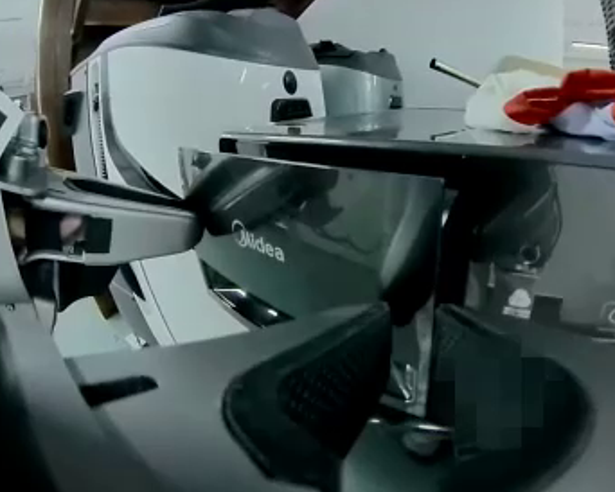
Operator: How far is the panel at (x=317, y=234) away from pixel (x=337, y=69), in millimetres?
Robot: 1073 mm
Operator: depth from camera for the panel at (x=317, y=234)
Give it in millimetres.
Robot: 133 mm
Operator: More than 70 mm between the camera and pixel (x=340, y=230)? Reply YES or NO.
Robot: YES
Operator: What's the depth of pixel (x=576, y=99) in this frame, in millimetres?
Robot: 86 mm
